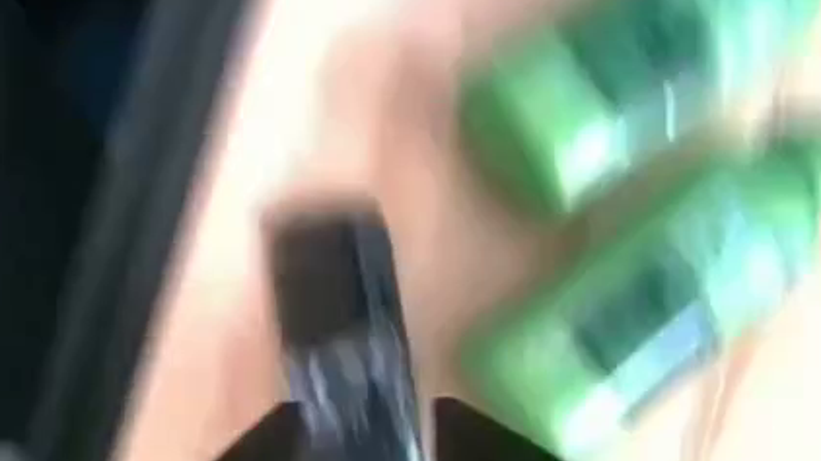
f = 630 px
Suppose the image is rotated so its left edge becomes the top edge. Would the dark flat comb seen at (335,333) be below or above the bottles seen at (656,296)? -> above
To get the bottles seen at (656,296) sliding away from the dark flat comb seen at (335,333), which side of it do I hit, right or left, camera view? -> left
